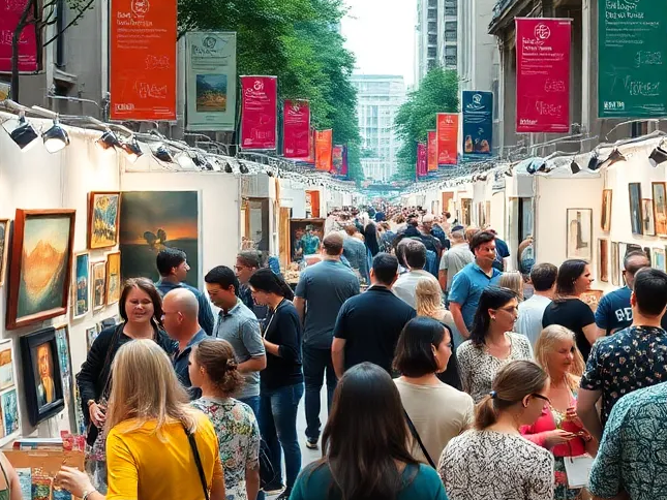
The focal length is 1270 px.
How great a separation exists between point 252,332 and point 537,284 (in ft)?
8.38

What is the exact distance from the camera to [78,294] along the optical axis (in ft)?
39.4

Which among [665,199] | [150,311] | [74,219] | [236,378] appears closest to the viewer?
[236,378]

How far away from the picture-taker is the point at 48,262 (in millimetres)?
10735

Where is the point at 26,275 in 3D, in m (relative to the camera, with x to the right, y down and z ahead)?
(-2.43, 0.20, 10.12)

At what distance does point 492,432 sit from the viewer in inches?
219

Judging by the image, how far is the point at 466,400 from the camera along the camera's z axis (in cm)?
662

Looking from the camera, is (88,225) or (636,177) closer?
(88,225)

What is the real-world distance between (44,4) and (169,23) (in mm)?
2141

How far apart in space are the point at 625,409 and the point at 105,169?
9571 mm

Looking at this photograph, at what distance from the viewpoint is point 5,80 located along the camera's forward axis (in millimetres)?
27267

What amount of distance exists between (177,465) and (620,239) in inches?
484

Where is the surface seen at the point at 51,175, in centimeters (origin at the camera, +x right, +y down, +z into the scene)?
(-247, -66, 1116)

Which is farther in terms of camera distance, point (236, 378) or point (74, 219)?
point (74, 219)

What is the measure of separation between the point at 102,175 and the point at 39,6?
7.29 m

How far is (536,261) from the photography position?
1911 centimetres

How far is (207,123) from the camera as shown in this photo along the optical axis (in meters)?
28.7

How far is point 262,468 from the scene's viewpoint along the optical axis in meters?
7.18

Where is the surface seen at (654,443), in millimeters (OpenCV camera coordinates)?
(1231, 745, 4842)

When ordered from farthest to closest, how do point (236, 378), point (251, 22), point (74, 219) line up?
point (251, 22), point (74, 219), point (236, 378)

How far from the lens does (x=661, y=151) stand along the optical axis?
46.3 ft

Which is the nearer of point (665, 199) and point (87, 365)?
point (87, 365)

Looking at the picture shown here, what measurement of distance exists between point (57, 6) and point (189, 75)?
3.31 m
